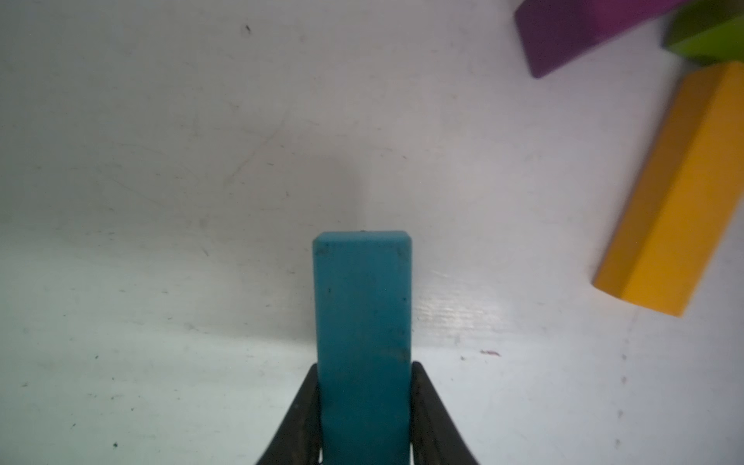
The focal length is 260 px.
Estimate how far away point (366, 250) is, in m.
0.074
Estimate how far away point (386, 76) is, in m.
0.104
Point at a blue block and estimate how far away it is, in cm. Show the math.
Location: (360, 262)
Edges: (317, 348), (410, 348)
Apparent span = 410 - 317 = 93 px
Physical span: about 2.8 cm
Depth = focal length * physical span / apparent span = 260 * 2.8 / 93 = 7.8 cm
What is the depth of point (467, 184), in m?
0.111
